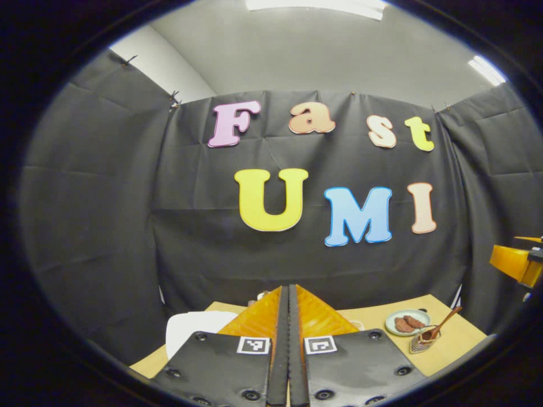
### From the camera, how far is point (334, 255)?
Estimated at 79.4 centimeters.

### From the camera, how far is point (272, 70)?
Estimated at 172.0 centimeters.

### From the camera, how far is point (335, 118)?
Estimated at 86.0 centimeters.

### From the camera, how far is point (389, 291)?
Estimated at 71.7 centimeters.

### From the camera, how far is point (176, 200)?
Estimated at 90.0 centimeters.

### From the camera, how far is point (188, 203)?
Estimated at 89.6 centimeters.

